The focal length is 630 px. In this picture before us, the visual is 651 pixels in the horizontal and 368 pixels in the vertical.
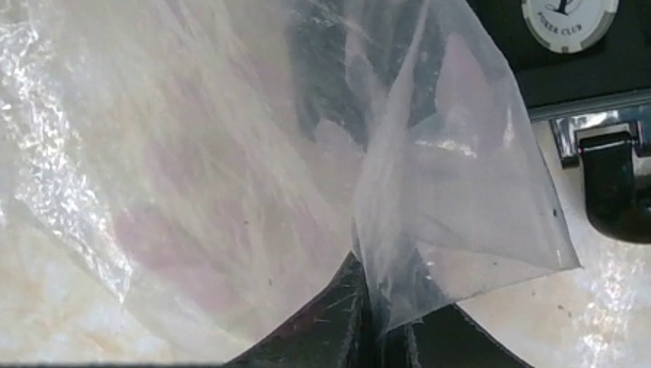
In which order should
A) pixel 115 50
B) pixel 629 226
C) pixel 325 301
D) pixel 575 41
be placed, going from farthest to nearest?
pixel 115 50 → pixel 629 226 → pixel 575 41 → pixel 325 301

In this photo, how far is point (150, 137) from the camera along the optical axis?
0.31m

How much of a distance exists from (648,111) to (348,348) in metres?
0.17

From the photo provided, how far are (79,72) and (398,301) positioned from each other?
0.26 m

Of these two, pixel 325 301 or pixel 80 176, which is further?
pixel 80 176

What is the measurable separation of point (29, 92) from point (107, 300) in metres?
0.11

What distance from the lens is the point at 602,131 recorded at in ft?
0.70

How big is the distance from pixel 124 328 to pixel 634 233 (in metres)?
0.24

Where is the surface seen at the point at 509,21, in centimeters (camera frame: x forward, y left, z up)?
(22.5, -6.8, 6.0)

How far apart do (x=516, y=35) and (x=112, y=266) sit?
21.4 centimetres

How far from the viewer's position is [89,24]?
1.040 ft

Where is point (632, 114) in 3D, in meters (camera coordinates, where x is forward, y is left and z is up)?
(0.203, -0.105, 0.024)

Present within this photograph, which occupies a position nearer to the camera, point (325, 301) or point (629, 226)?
point (325, 301)

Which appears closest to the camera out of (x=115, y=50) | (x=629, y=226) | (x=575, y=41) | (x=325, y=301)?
(x=325, y=301)

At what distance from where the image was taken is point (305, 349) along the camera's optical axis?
8.3 centimetres

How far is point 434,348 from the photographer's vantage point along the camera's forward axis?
0.271 feet

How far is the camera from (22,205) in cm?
32.4

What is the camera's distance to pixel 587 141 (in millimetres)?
214

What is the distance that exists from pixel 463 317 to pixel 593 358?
198 millimetres

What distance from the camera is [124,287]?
0.31m

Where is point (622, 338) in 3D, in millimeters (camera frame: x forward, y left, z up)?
(257, -126, -66)

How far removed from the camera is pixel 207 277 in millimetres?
302
